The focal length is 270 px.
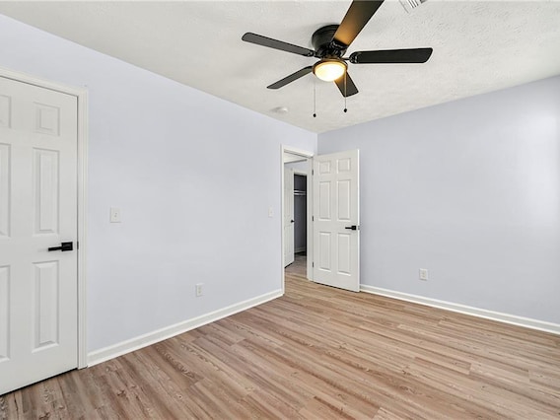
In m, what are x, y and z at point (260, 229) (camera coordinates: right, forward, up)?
(-0.26, 3.65, -0.26)

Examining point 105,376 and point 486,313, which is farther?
point 486,313

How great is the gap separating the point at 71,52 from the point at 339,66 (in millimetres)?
2041

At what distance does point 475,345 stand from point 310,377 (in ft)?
5.32

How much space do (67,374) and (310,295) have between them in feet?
9.17

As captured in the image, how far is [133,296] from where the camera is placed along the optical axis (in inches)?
93.5

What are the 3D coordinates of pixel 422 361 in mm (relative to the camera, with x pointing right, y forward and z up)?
(1147, 2265, -1224)

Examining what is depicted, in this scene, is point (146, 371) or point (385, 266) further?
point (385, 266)

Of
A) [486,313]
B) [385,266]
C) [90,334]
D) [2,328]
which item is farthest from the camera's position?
[385,266]

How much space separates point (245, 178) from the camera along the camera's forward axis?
3419 mm

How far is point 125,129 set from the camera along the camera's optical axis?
91.9 inches

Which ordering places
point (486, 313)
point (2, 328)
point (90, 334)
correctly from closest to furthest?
1. point (2, 328)
2. point (90, 334)
3. point (486, 313)

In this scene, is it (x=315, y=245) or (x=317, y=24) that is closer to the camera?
(x=317, y=24)

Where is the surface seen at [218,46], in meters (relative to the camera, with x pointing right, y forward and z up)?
(-0.49, 2.14, 1.29)

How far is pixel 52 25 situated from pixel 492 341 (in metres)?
4.42

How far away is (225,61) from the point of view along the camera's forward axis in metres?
2.35

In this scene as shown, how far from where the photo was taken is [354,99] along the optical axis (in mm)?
3194

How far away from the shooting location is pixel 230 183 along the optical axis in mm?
3236

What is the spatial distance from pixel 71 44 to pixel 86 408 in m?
2.57

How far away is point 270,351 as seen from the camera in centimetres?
238

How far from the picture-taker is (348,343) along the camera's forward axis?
8.33 ft

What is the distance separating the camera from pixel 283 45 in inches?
66.9

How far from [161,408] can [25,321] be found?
1.14 meters
